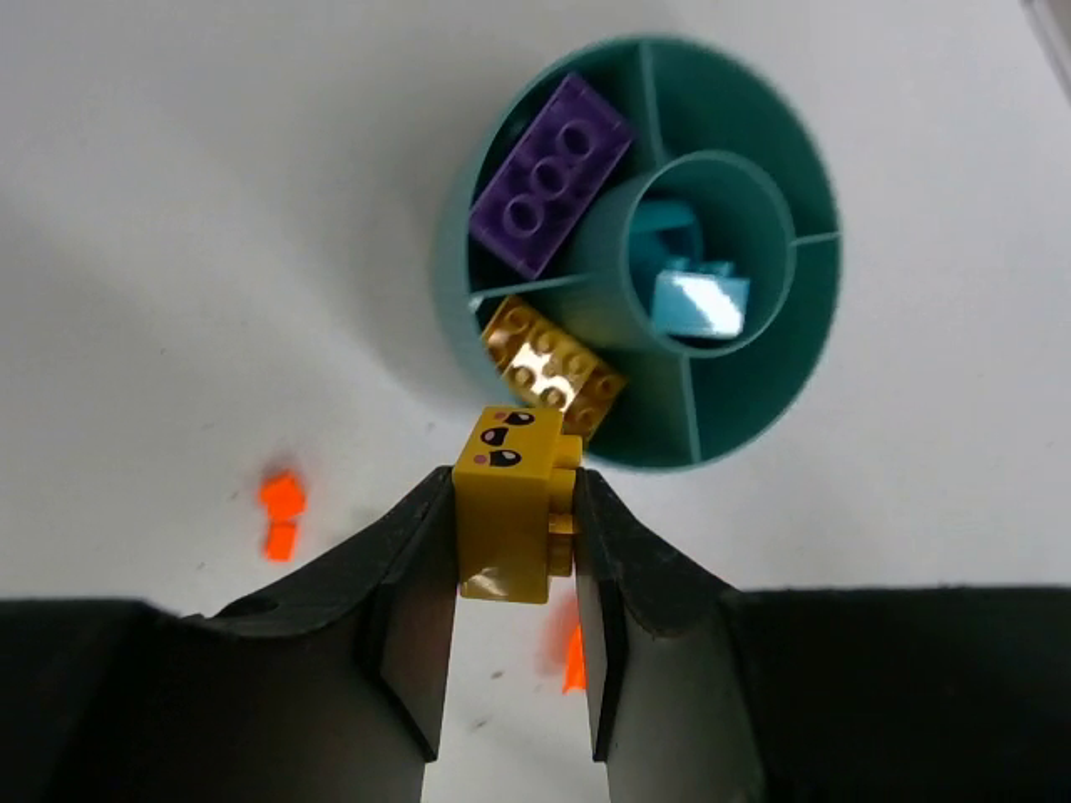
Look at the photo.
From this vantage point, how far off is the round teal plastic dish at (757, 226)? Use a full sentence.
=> The scene depth at the round teal plastic dish at (757, 226) is 22.0 centimetres.
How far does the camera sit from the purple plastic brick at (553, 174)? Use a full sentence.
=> The scene depth at the purple plastic brick at (553, 174) is 22.5 centimetres.
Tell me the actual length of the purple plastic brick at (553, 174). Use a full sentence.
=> Measured along its longest side, the purple plastic brick at (553, 174) is about 6.5 centimetres.
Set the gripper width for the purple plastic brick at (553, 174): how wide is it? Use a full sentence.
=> The purple plastic brick at (553, 174) is approximately 3.2 centimetres in width.
